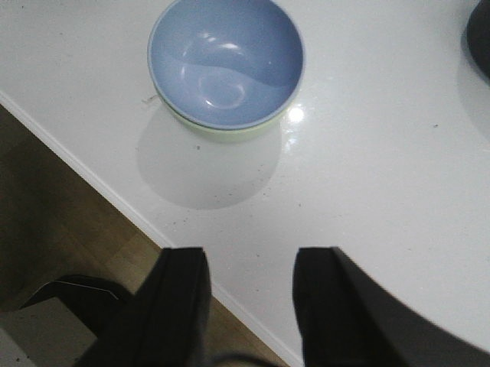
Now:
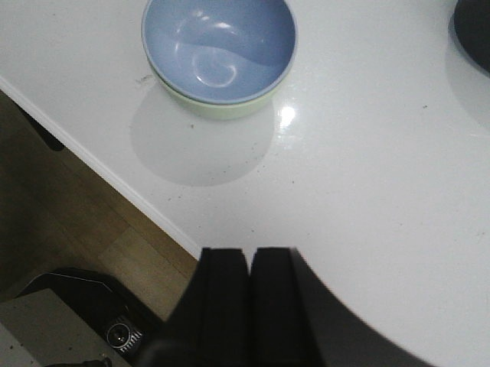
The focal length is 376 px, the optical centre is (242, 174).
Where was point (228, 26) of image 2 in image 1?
[235, 46]
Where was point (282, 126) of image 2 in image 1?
[289, 146]
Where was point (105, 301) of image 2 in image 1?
[111, 309]
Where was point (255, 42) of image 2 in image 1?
[262, 62]
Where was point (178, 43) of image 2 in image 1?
[184, 64]
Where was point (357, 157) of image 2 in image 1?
[366, 179]
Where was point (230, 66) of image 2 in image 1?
[237, 87]
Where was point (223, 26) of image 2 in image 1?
[230, 47]
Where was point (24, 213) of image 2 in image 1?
[32, 220]
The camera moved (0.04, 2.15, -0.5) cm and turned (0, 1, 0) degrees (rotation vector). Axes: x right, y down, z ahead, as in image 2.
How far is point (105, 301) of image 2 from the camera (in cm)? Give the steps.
Same point in image 1: (111, 309)
Lens distortion: small
Corrected for the turn = (111, 309) rotated by (0, -1, 0) degrees = (104, 310)
Parallax in y = 310 - 301 = 9 px, too small to triangulate
Estimated depth ~ 95.5 cm
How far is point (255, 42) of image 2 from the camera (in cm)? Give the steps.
Same point in image 1: (262, 62)
Lens distortion: small
Corrected for the turn = (262, 62) rotated by (0, -1, 0) degrees = (255, 62)
Parallax in y = 62 - 42 = 20 px
Pixels from centre = 62 - 174 = -112 px
Depth = (focal length * move down - pixels from centre * move ahead) / parallax = (376 * 2.15 - (-112) * (-0.5)) / 20 = (808.4 - 56) / 20 = 752.4 / 20 = 37.6 cm
